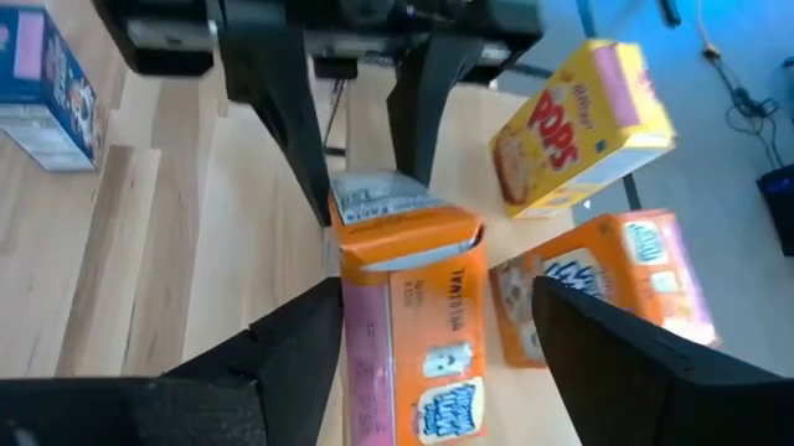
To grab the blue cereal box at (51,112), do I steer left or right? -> Left
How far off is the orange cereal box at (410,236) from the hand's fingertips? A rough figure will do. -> 2cm
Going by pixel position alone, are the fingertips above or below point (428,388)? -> Above
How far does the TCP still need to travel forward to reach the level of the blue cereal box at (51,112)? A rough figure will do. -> 20cm
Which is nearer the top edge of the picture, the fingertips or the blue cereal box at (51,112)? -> The blue cereal box at (51,112)
